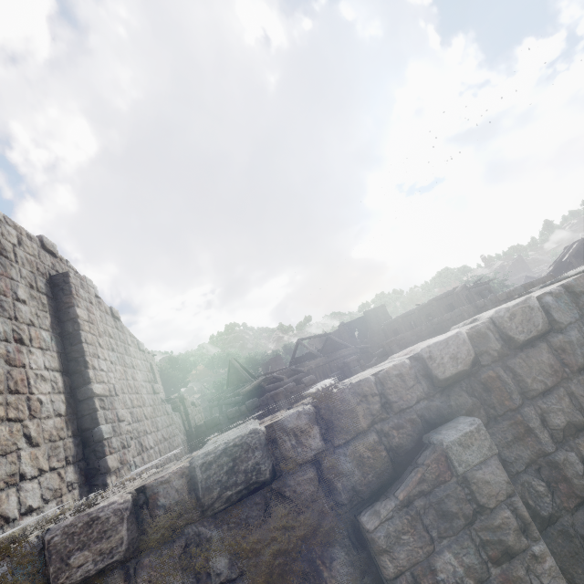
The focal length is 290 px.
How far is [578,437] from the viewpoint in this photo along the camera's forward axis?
2982 millimetres

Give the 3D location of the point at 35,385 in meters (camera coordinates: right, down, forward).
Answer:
(-4.91, 1.79, 5.58)

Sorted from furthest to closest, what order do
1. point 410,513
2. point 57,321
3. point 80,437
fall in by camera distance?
point 57,321 → point 80,437 → point 410,513

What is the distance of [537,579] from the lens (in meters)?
2.25

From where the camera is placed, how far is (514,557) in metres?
2.28

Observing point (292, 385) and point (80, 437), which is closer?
point (80, 437)

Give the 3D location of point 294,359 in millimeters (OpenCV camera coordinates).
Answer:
(311, 9152, 39844)

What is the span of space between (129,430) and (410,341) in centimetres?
2067

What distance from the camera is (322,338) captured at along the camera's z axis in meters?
54.8

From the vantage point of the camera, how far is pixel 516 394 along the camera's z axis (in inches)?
120

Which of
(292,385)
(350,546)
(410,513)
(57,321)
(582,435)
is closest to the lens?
(410,513)

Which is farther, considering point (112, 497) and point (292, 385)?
point (292, 385)

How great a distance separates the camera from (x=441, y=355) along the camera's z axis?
2.99 metres

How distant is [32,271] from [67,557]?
6.82 metres

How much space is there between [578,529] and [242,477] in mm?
3138

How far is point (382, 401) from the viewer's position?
287 centimetres

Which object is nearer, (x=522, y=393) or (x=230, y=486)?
(x=230, y=486)

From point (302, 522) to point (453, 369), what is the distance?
1.99m

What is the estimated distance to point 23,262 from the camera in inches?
258

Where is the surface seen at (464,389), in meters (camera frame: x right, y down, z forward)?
(1.78, 1.00, 3.01)

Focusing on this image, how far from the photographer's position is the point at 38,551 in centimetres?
218

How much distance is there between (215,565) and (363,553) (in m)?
1.21

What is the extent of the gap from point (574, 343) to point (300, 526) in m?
3.55
